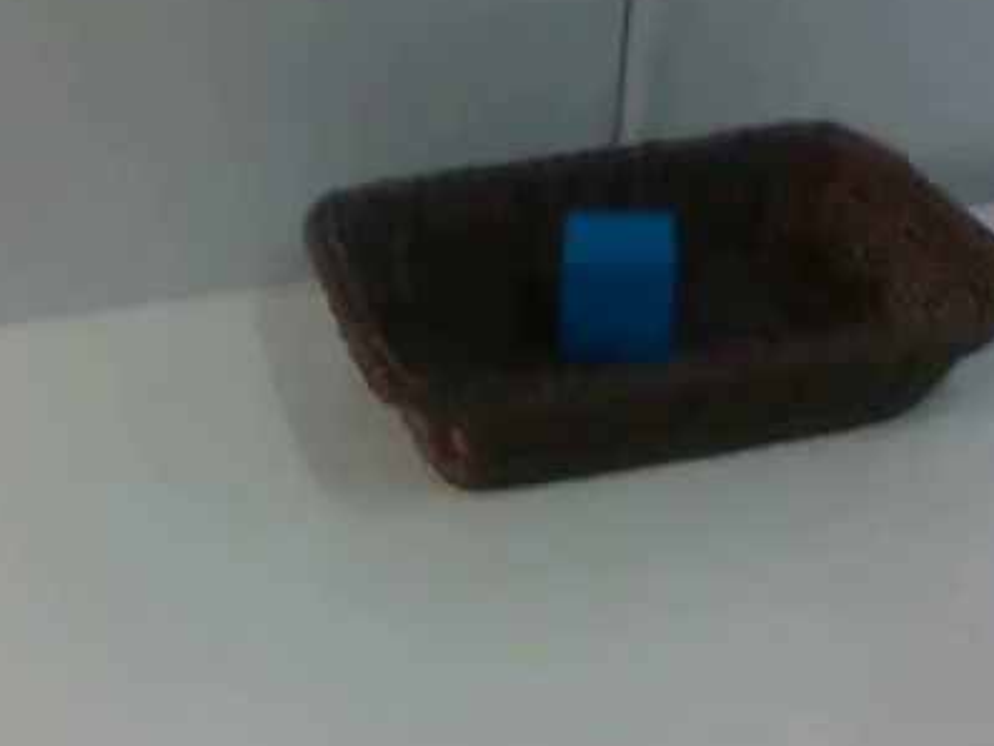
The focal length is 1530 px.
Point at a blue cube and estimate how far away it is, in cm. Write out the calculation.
Location: (617, 279)
Edges: (562, 283), (674, 288)
Size in the image = √((674 - 562)² + (288 - 283)²) = 112 px
True size ≈ 4.9 cm
Depth = focal length · true size / size in the image = 1530 · 4.9 / 112 = 66.9 cm
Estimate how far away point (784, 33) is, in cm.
78.0
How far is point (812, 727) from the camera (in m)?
0.56
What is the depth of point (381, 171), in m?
0.78
